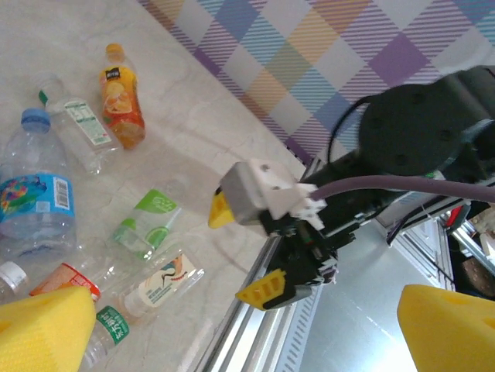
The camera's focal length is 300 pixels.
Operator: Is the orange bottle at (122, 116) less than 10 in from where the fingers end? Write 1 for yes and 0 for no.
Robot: 0
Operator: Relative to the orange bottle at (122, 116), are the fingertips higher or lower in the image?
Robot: lower
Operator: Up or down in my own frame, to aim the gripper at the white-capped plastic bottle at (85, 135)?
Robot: down
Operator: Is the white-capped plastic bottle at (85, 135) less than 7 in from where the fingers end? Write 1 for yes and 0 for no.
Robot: 0
